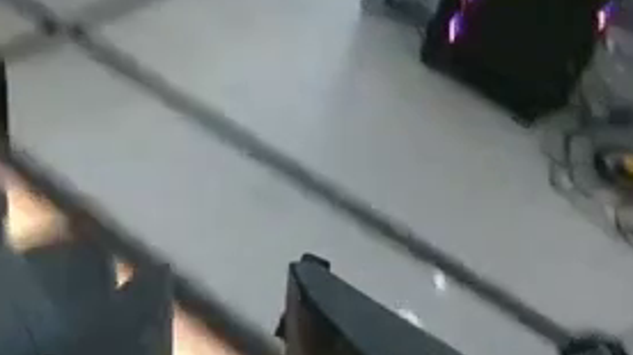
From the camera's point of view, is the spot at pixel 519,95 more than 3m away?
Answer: no
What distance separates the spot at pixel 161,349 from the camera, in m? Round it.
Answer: 0.08m
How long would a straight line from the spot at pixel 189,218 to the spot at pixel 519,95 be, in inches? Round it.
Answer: 49in
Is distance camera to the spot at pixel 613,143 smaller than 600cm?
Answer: yes
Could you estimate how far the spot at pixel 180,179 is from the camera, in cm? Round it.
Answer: 197cm
